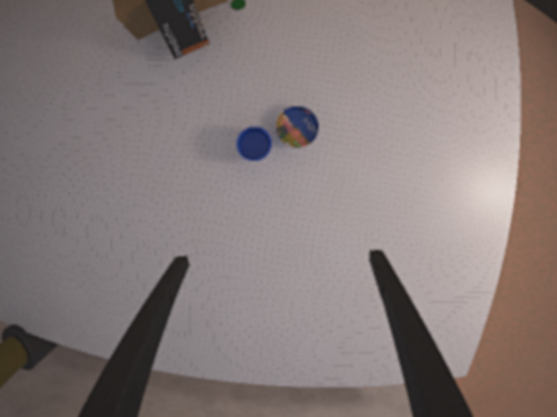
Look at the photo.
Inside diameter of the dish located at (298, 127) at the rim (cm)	4.8 centimetres
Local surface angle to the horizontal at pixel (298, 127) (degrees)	0 degrees
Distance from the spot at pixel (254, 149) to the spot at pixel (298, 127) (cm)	5.9 centimetres
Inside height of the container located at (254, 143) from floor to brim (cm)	2.1 centimetres
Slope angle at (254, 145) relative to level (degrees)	0 degrees
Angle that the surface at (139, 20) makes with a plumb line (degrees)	0 degrees
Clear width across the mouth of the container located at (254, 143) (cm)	3.7 centimetres
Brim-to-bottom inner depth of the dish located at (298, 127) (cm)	0.7 centimetres
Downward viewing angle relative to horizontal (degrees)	84 degrees
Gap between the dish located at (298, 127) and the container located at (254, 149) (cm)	1.0 centimetres
